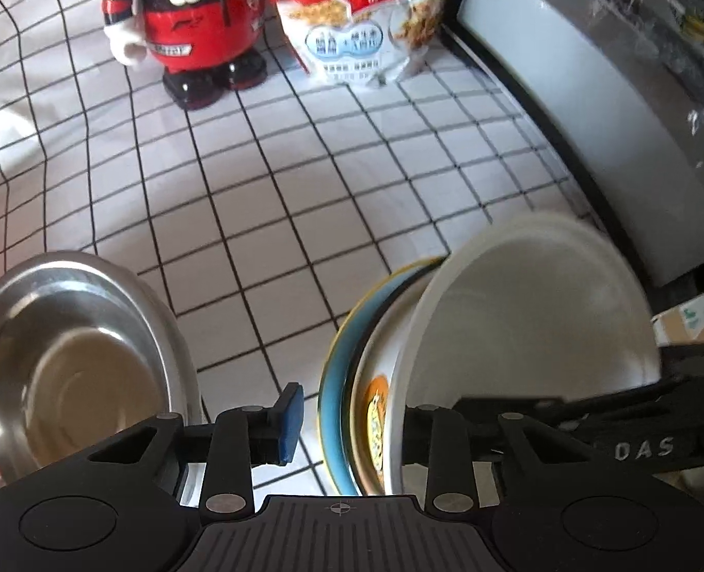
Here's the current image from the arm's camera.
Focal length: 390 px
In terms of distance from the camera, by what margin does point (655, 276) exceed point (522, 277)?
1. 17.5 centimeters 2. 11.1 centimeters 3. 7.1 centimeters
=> 3.
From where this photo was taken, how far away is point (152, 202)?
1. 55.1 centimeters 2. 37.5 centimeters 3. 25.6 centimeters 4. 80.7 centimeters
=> 3.
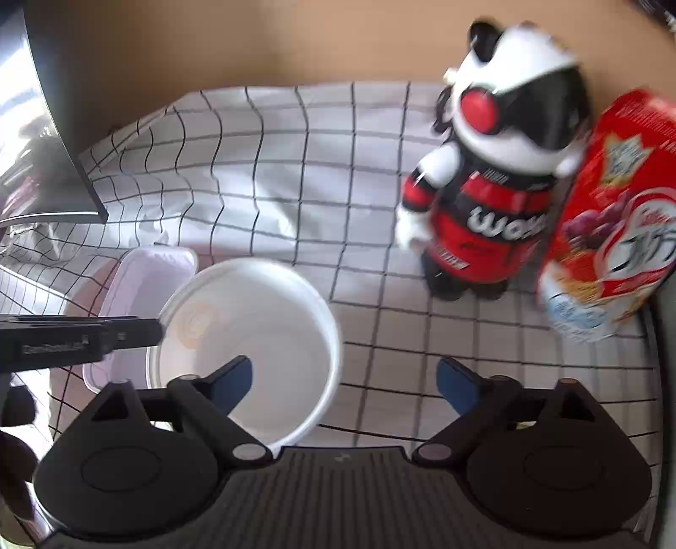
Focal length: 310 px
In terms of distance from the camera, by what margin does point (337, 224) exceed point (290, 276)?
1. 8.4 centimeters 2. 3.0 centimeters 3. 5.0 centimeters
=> 1.
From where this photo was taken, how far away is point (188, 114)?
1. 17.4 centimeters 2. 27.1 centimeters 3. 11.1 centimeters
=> 2.
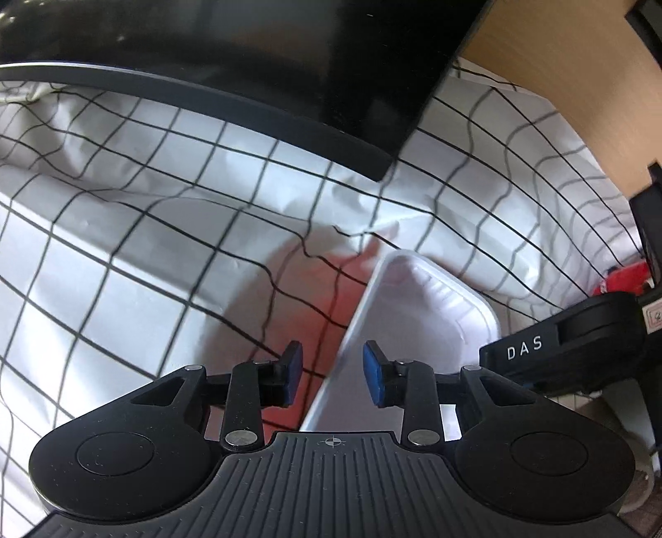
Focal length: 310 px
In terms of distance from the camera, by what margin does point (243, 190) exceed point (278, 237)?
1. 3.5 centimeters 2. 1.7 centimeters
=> 1.
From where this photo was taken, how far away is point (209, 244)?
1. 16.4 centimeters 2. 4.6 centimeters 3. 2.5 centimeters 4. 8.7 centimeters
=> 1.
